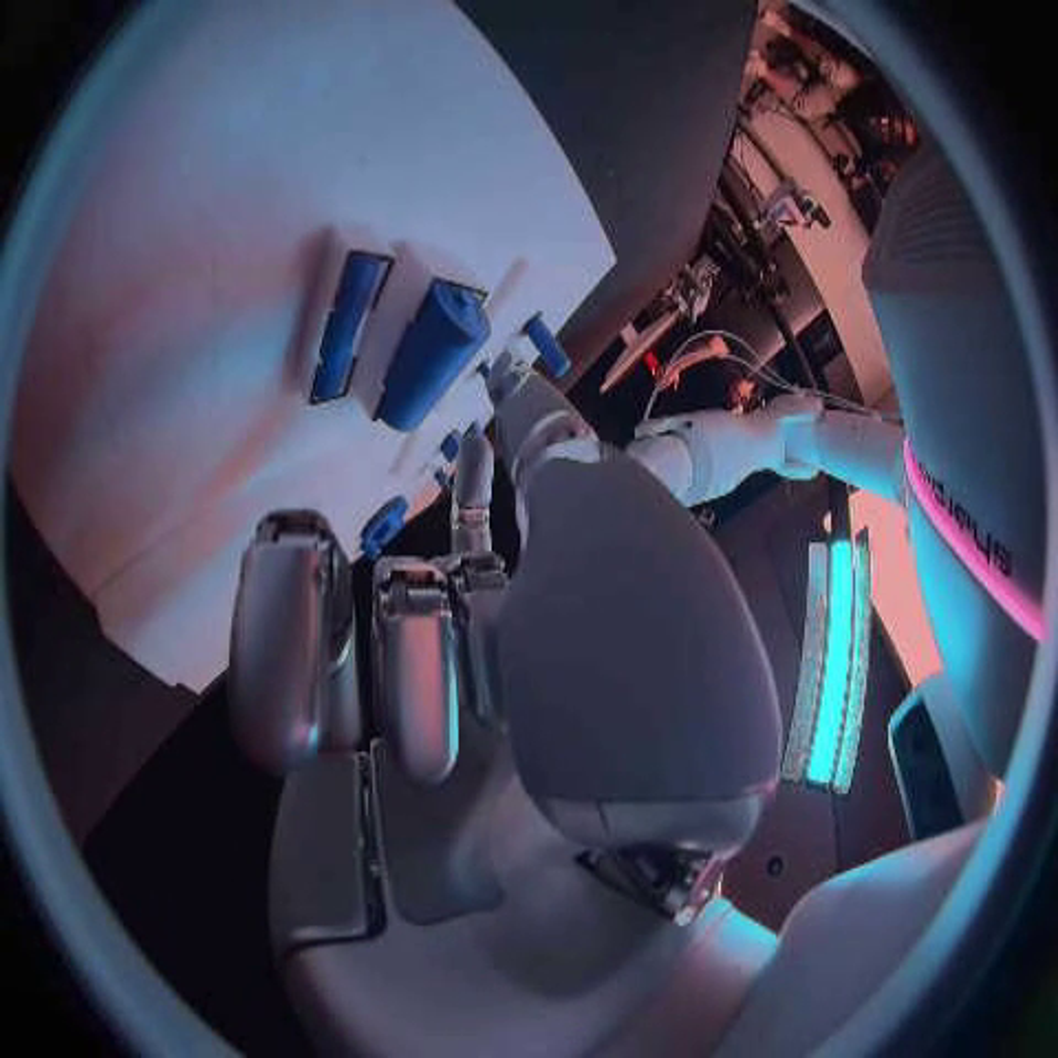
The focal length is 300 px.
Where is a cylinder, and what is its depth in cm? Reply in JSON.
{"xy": [430, 353], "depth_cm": 11.1}
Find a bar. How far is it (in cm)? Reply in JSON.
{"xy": [349, 327], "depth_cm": 8.7}
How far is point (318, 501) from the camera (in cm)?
17.5
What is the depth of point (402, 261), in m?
0.083
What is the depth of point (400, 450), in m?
0.230
